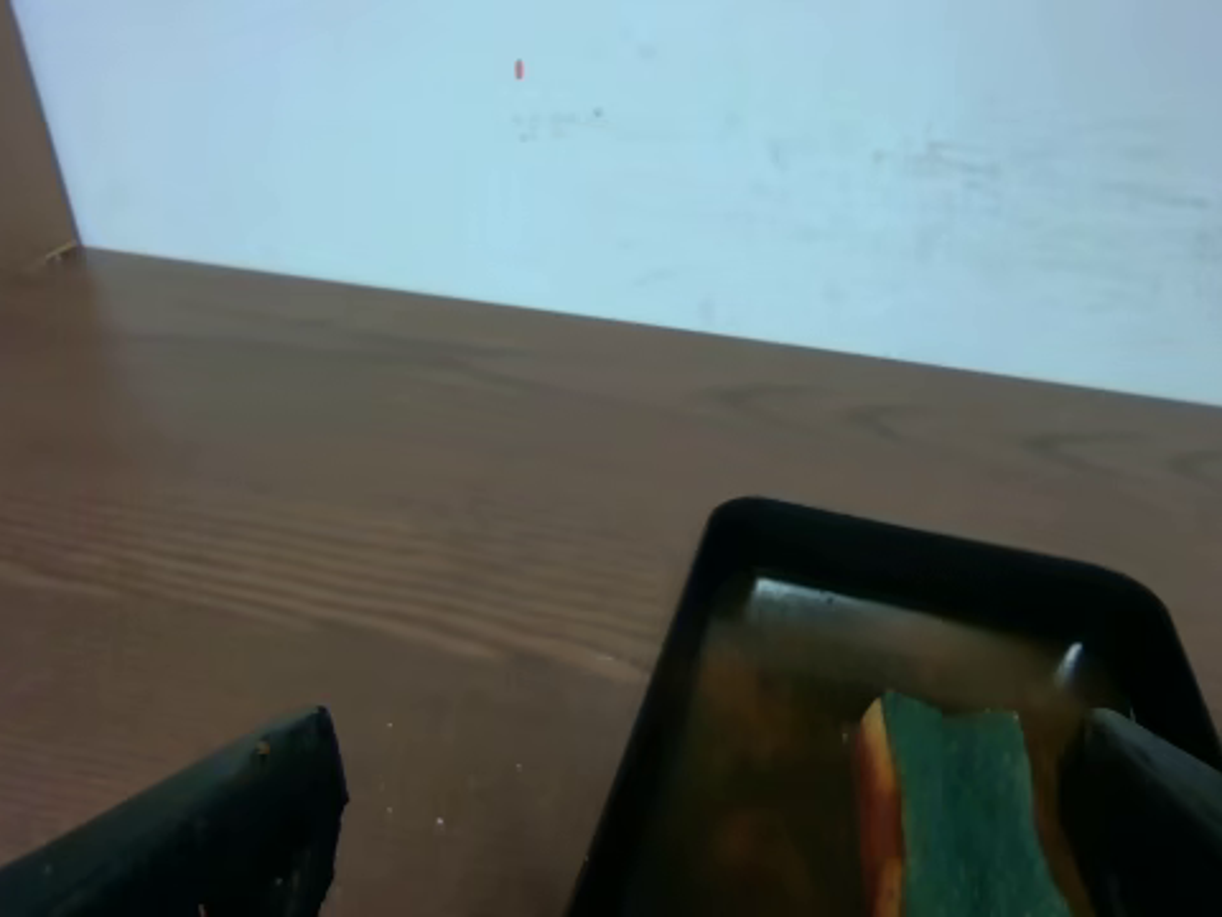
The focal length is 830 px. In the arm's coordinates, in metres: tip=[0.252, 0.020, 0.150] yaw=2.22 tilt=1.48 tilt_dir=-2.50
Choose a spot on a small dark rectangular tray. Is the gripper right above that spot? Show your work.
Small dark rectangular tray: pixel (841, 607)
Spot straight below the gripper: below the picture
Error right in the picture ~ 0.078 m
Error up in the picture ~ 0.212 m
Picture right, in the arm's axes = (cos(yaw), sin(yaw)) = (cos(2.22), sin(2.22)) = (-0.605, 0.797)
Picture up, in the arm's axes = (-sin(yaw), cos(yaw)) = (-0.797, -0.605)
Move = error right * picture right + error up * picture up = 0.078 * (-0.605, 0.797) + 0.212 * (-0.797, -0.605) = (-0.216, -0.066) m
New position = tip + move = (0.252, 0.020) + (-0.216, -0.066) = (0.036, -0.046) m
Distance to move = sqrt((-0.216)**2 + (-0.066)**2) = 0.226 m
Lined up (within 0.02 m)? 0.226 >= 0.02, so no
